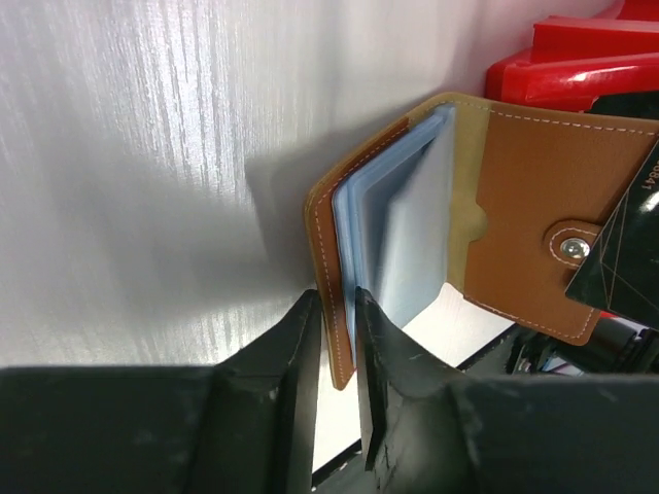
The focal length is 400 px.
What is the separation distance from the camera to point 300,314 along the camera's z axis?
0.11 metres

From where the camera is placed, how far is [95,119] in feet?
0.28

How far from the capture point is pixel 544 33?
16.0 cm

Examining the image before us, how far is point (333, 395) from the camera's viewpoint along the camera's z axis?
20.4 centimetres

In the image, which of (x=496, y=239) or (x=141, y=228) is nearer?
(x=141, y=228)

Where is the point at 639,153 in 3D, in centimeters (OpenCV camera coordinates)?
(9.5, -2.9, 12.4)

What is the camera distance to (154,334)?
4.71 inches

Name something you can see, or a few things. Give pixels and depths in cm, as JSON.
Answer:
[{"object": "red box", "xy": [587, 72], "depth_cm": 13.5}, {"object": "card holder", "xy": [525, 237], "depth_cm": 16.1}]

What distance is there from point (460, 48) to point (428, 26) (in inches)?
0.88

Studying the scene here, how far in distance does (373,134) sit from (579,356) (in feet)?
1.25

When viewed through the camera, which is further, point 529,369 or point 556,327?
point 529,369

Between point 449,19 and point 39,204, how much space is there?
139mm

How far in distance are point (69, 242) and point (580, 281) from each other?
0.17 metres

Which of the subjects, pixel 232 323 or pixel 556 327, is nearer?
pixel 232 323

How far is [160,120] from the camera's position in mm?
95

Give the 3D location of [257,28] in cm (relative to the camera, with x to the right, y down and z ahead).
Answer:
(-1.9, -5.5, 10.0)

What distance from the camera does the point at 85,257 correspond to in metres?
0.10

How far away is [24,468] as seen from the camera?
30 millimetres
